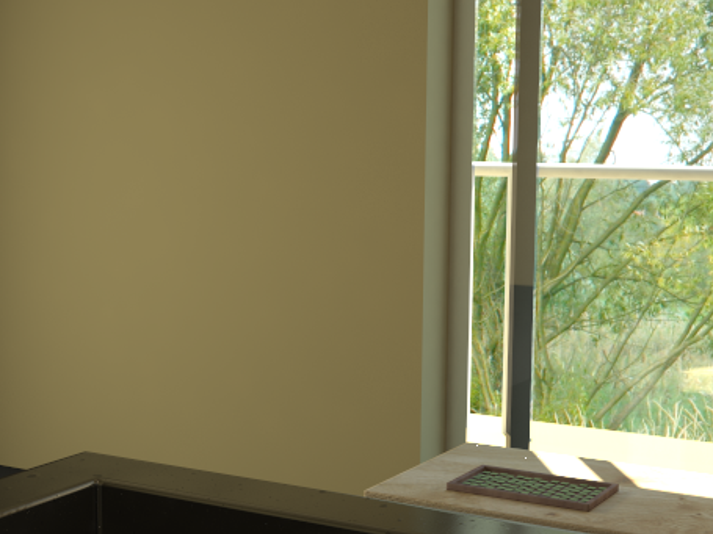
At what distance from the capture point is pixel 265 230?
397 cm

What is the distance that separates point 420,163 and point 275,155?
0.45 meters

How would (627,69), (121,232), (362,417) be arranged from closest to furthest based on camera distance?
(627,69) < (362,417) < (121,232)

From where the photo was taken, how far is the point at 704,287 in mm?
3579

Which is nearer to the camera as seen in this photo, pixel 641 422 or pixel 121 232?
pixel 641 422

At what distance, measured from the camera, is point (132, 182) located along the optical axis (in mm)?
4183

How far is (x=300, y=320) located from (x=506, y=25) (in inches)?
38.9

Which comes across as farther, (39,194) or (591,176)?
(39,194)

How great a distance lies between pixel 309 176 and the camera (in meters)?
3.89

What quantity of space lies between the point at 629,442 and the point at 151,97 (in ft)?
5.55

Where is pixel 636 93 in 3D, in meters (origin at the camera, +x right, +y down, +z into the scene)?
(0.71, -0.44, 3.62)

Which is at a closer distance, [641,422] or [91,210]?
[641,422]

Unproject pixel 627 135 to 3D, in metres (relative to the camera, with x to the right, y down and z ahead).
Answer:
(0.69, -0.34, 3.64)

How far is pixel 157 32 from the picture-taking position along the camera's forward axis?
4.09m

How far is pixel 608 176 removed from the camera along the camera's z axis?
12.0 ft

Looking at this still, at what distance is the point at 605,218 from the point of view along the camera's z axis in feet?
12.1

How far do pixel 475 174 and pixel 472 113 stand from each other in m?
0.17

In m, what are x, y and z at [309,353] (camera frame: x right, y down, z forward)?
(-0.13, 0.24, 3.94)

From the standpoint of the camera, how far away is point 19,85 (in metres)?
4.36

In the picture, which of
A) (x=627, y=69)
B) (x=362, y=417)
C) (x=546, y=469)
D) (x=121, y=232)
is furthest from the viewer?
(x=121, y=232)

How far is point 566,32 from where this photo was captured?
3688mm

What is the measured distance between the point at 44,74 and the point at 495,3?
4.77 ft

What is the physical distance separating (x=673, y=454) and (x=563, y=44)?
1.10m
